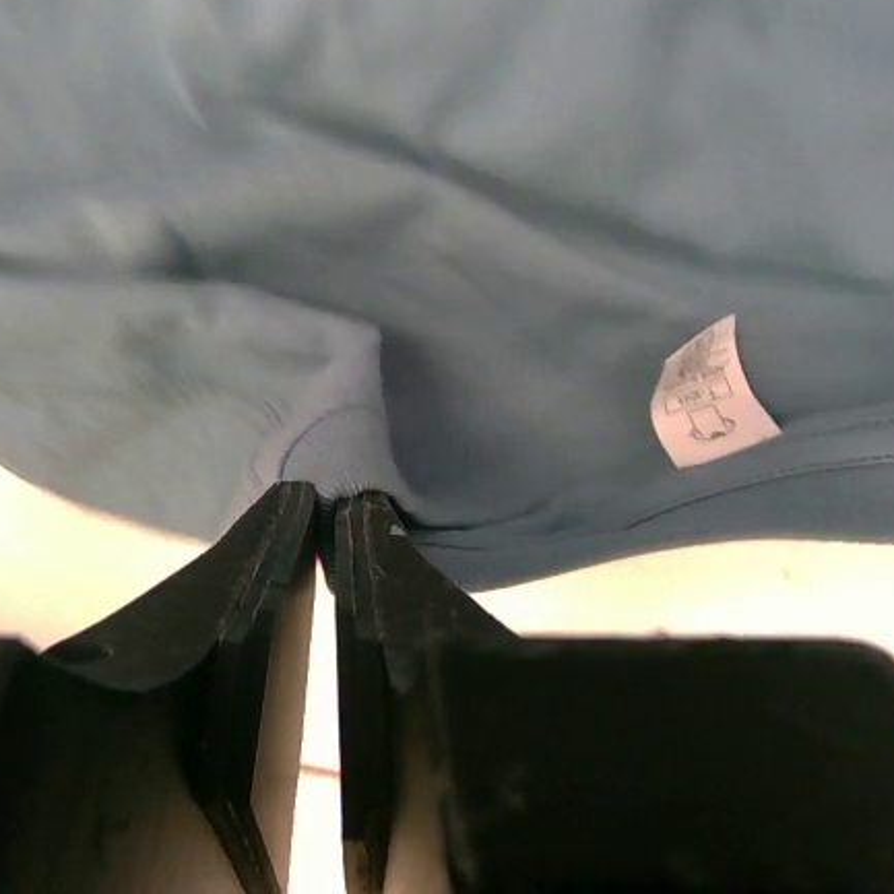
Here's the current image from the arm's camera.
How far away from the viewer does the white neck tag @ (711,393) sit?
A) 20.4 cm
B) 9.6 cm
A)
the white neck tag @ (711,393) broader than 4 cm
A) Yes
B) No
B)
